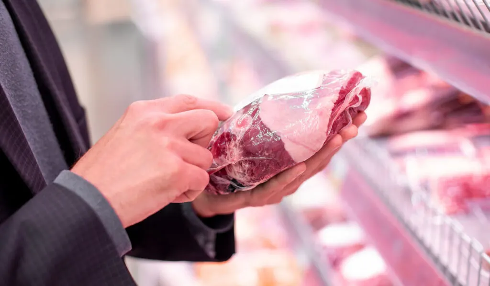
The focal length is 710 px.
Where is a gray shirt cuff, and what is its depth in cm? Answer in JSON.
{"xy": [97, 207], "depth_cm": 59.0}
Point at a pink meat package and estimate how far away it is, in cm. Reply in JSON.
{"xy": [284, 126], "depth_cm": 68.4}
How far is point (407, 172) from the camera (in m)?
0.891
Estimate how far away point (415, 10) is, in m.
0.798
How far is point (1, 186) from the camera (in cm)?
65.5
